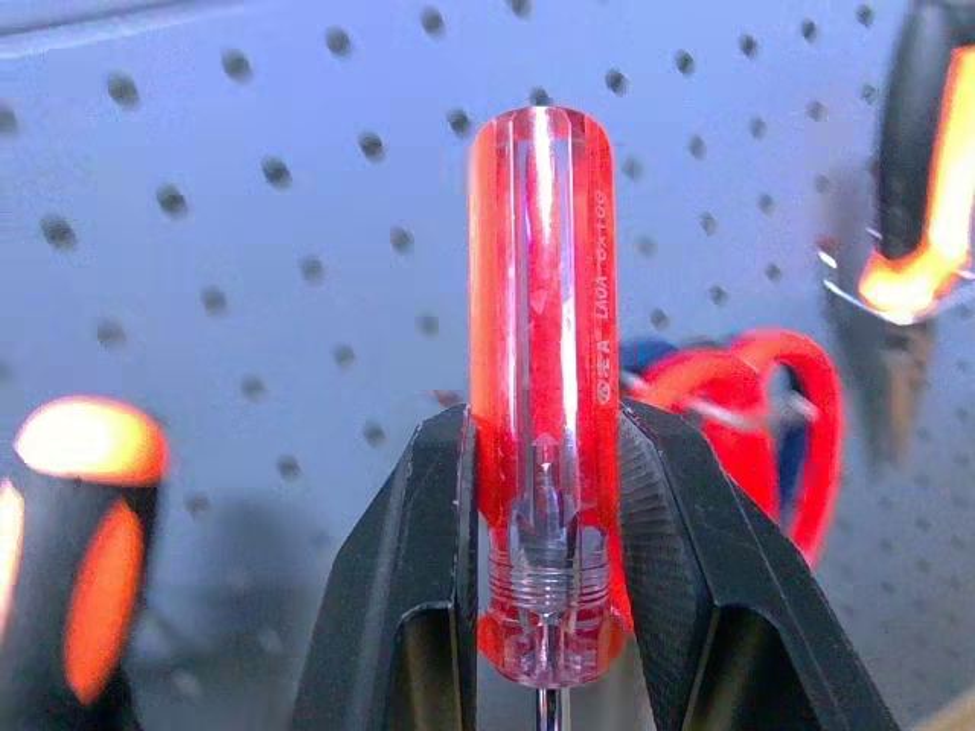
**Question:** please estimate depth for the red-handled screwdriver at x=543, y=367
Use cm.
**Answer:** 9.1 centimetres

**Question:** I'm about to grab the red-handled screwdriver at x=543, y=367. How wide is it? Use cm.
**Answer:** 2.3 centimetres

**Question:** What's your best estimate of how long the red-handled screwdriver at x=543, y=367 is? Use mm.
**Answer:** 90 millimetres

